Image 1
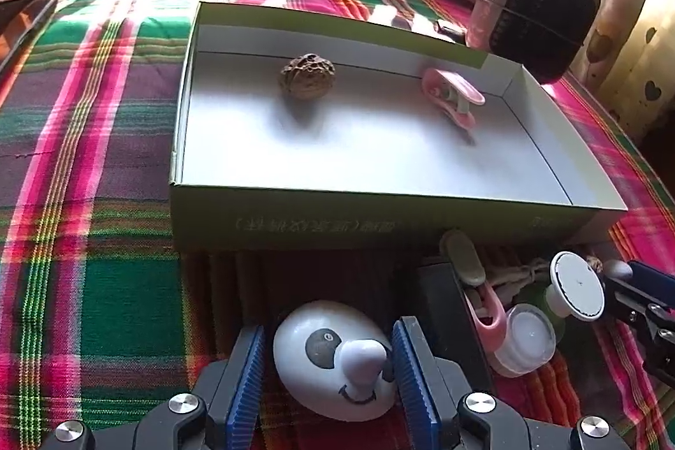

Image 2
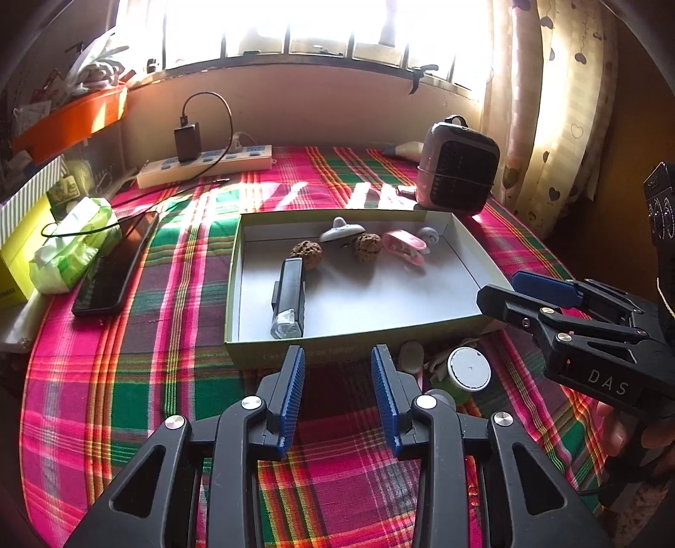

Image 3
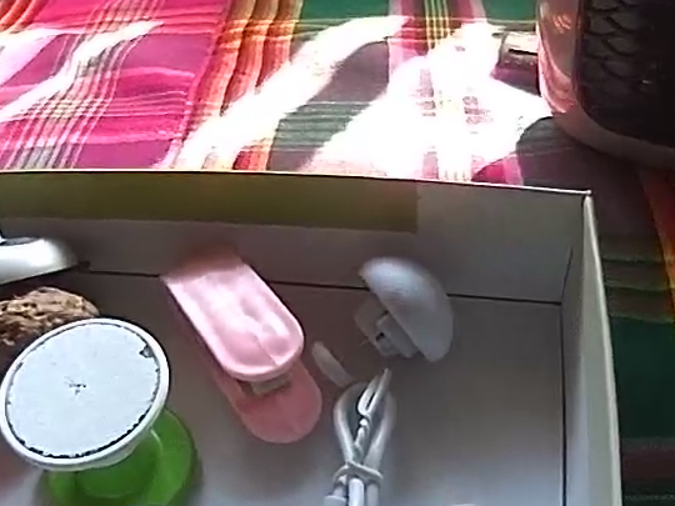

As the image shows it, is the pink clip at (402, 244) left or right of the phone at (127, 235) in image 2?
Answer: right
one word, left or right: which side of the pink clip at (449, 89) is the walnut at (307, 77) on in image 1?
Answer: left
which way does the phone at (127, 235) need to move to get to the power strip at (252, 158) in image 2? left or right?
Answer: right
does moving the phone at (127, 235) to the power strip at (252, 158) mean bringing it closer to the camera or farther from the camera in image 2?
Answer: farther
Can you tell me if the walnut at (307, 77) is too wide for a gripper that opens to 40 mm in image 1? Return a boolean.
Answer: false
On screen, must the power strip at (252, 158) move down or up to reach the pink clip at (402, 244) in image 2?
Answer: down
